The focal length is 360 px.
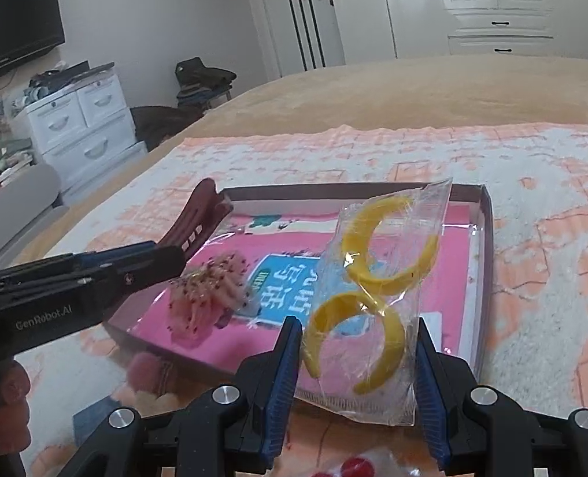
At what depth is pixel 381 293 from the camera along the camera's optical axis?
109 millimetres

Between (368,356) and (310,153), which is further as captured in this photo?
(310,153)

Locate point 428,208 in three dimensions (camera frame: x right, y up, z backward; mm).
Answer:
(49, 11, -123)

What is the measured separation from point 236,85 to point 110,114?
1.652m

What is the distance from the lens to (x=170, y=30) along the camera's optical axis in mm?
2150

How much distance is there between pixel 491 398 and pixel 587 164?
0.437 meters

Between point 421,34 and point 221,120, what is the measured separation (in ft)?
6.278

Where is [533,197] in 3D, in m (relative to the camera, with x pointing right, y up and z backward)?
(0.244, 0.043, -0.303)

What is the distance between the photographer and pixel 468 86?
78.0cm

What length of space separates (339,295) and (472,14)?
104.28 inches

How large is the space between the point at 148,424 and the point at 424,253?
9.8cm

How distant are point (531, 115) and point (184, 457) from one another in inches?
28.01

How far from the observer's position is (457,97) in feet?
2.301

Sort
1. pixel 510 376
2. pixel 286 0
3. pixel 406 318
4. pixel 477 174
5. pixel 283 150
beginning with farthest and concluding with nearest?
pixel 286 0, pixel 283 150, pixel 477 174, pixel 510 376, pixel 406 318

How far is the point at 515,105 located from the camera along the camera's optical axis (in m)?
0.587

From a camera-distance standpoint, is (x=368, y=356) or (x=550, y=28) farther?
(x=550, y=28)

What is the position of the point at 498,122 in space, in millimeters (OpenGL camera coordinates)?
(349, 207, -521)

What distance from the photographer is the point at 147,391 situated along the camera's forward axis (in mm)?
217

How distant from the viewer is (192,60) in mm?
2311

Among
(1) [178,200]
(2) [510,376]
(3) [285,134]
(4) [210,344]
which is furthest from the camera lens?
(3) [285,134]

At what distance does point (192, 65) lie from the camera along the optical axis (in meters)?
2.294

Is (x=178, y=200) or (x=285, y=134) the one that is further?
(x=285, y=134)

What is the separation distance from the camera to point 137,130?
5.430 ft
